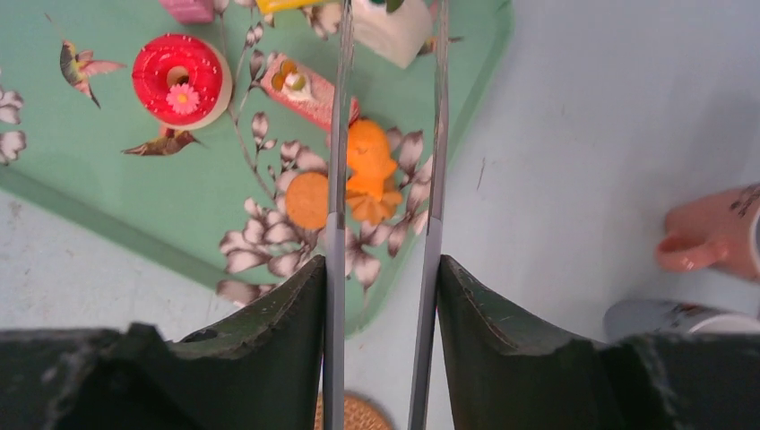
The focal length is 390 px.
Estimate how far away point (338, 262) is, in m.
0.13
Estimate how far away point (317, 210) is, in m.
0.30
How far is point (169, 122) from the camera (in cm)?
28.0
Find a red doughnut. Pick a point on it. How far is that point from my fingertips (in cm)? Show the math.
Where the fingertips would meet: at (381, 262), depth: about 14.9 cm
Red doughnut: at (175, 49), depth: about 27.1 cm
Ahead = object depth - fingertip depth = 27.1 - 14.9 = 12.2 cm
Right of the fingertips: about -14.7 cm
Down from the fingertips: about -13.6 cm
Distance = sqrt(ahead^2 + right^2 + down^2) = sqrt(12.2^2 + (-14.7)^2 + (-13.6)^2) = 23.4 cm
